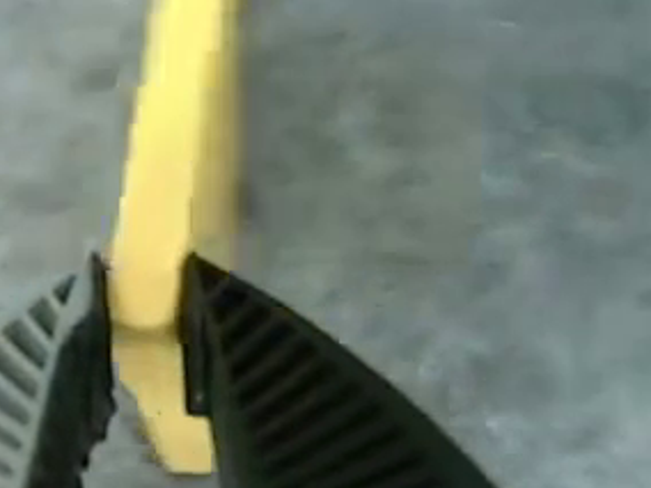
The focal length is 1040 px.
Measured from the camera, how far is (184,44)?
0.437ft

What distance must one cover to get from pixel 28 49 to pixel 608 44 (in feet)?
0.262

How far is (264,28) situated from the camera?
14.0 centimetres

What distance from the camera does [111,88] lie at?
0.455 feet

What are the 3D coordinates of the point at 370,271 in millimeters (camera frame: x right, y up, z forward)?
(7, -4, 157)

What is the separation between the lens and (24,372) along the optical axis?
0.340 ft

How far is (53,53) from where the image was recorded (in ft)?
0.443

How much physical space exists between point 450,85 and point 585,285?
40 millimetres

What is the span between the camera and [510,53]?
144 millimetres

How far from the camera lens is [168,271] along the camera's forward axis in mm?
128

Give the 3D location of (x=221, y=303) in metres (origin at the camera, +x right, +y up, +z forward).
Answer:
(-0.012, -0.007, 0.120)

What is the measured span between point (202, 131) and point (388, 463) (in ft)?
0.182

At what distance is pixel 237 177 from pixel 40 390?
5.6 centimetres

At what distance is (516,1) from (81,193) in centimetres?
6.5

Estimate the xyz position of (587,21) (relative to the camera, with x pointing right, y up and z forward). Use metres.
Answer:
(0.035, 0.030, 0.144)

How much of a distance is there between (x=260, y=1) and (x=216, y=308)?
45 mm

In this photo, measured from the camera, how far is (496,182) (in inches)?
6.02

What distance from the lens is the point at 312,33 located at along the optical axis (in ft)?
0.459
